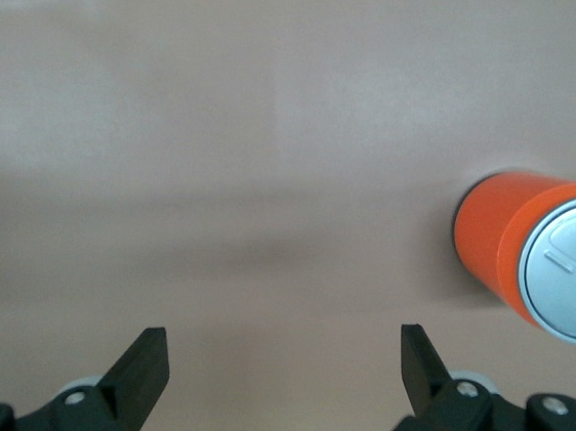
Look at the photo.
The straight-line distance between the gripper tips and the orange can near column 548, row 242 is 36.0 centimetres.
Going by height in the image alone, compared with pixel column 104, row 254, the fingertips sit lower.
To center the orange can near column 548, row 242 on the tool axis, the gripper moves 26.2 centimetres right and 2.7 centimetres down.
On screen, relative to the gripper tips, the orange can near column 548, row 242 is higher.
